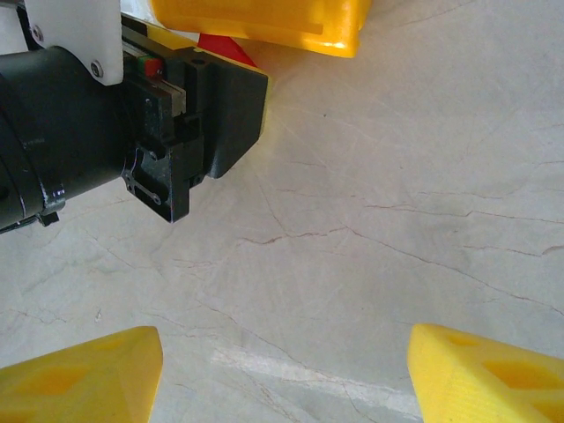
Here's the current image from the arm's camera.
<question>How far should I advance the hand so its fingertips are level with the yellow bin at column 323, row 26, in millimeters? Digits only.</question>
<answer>103</answer>
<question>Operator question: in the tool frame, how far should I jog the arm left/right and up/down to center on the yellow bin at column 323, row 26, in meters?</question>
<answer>0.018 to the right, then 0.079 up</answer>
